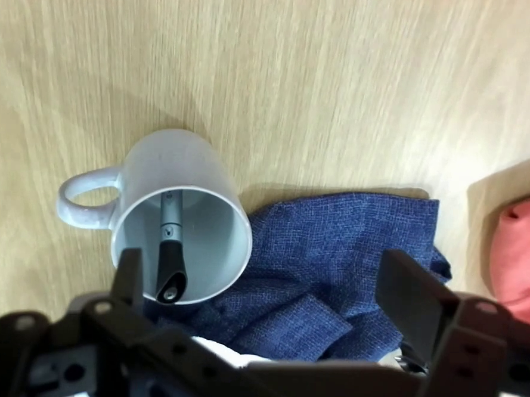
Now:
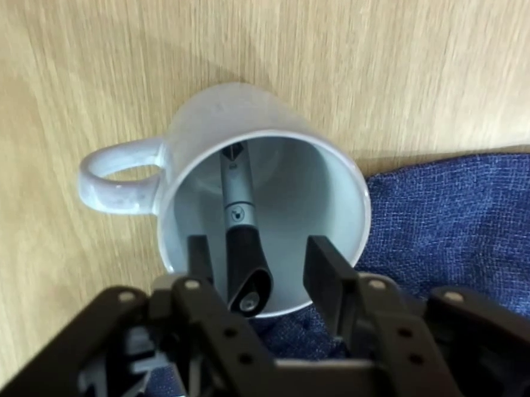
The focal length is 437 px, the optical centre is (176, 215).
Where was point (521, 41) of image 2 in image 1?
[385, 115]
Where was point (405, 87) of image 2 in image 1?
[303, 140]
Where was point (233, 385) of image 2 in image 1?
on the gripper
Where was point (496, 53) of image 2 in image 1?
[368, 122]
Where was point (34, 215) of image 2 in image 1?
[14, 213]
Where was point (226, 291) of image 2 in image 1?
[155, 284]
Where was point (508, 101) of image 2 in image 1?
[376, 156]
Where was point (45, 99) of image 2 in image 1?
[31, 127]
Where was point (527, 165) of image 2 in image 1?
[387, 203]
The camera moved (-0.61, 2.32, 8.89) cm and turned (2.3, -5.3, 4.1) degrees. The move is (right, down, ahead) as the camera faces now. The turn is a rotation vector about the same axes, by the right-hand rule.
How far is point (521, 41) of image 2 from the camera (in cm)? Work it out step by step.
In image 1: (385, 115)
Lens distortion: small
Corrected for the turn = (385, 115) rotated by (-2.3, 5.3, -4.1) degrees = (427, 112)
Disparity in x = 427 - 521 = -94 px
Pixels from centre = 427 - 176 = 251 px
Depth = (focal length * move right - pixels from centre * move ahead) / disparity = (437 * (-0.61) - 251 * 8.89) / (-94) = (-266.57 - 2231.39) / (-94) = -2497.96 / (-94) = 26.6 cm
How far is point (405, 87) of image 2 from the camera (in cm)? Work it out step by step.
In image 1: (303, 140)
Lens distortion: small
Corrected for the turn = (303, 140) rotated by (-2.3, 5.3, -4.1) degrees = (342, 145)
Disparity in x = 342 - 405 = -63 px
Pixels from centre = 342 - 176 = 166 px
Depth = (focal length * move right - pixels from centre * move ahead) / disparity = (437 * (-0.61) - 166 * 8.89) / (-63) = (-266.57 - 1475.74) / (-63) = -1742.31 / (-63) = 27.7 cm
